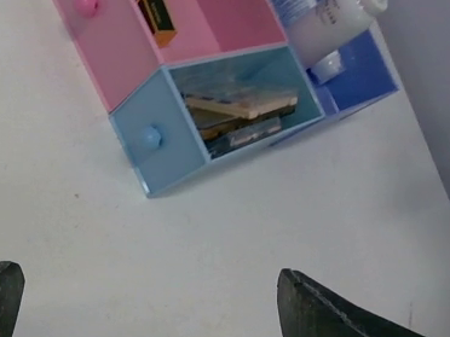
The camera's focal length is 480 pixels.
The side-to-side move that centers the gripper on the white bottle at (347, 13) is 15.7 cm to the right.
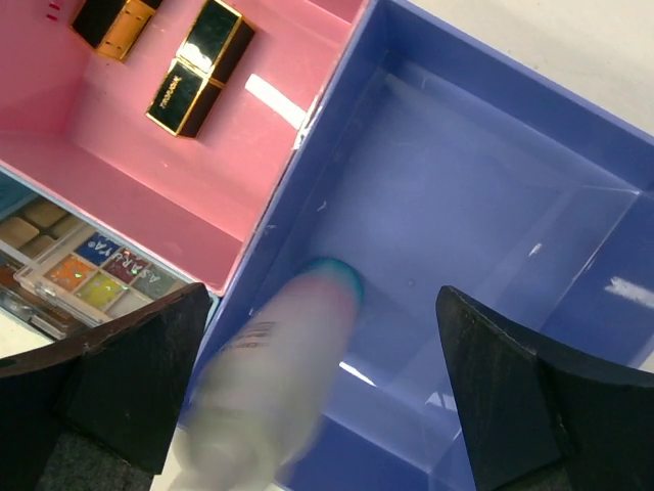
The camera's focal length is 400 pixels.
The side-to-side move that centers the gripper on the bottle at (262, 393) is 1.6 cm to the left.
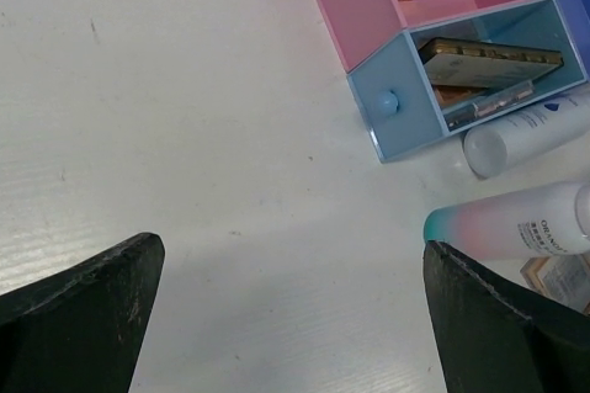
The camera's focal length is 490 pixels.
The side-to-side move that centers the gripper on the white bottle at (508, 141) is 15.9 cm to the right.
